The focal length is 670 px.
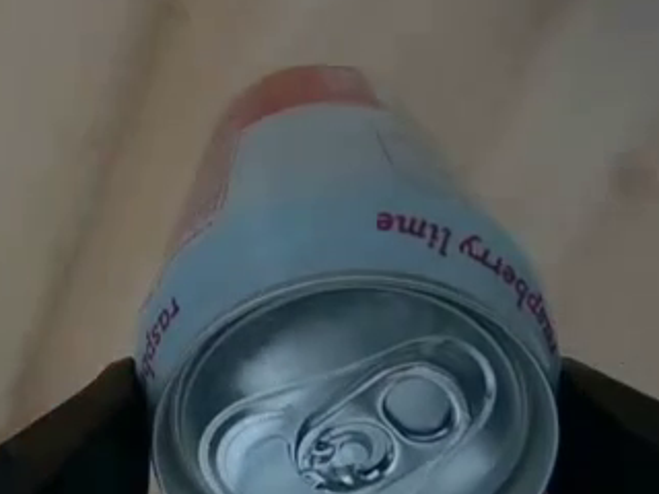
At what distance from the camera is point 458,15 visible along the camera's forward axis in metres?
0.249

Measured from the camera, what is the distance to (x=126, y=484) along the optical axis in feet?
0.274

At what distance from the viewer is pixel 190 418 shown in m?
0.084

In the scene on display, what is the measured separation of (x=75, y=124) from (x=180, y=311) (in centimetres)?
20.1

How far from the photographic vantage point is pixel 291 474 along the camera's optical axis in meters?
0.087

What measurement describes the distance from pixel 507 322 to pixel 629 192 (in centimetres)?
20.7

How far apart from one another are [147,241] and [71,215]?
0.110 ft

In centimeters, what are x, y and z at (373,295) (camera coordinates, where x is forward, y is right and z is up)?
(8.1, 0.5, -0.6)

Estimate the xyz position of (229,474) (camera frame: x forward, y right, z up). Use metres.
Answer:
(0.087, -0.013, -0.030)

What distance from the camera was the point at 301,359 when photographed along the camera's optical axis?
0.270ft

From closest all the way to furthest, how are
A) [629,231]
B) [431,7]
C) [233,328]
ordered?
[233,328] → [431,7] → [629,231]

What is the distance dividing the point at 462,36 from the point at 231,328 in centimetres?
20.0

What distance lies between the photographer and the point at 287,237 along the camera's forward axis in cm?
8.3

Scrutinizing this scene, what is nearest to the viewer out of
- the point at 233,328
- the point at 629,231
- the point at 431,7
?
the point at 233,328

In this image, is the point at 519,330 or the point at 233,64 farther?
the point at 233,64

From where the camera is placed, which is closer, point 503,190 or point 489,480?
point 489,480

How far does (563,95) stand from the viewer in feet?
0.841

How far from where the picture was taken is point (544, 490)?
97mm

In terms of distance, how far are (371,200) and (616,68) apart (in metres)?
0.202

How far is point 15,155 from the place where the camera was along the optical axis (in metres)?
0.262

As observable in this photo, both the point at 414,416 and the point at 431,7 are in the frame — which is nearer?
the point at 414,416

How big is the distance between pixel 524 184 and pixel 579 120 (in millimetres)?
30

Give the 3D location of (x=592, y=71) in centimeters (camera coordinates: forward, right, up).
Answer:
(25.4, 9.4, 6.3)
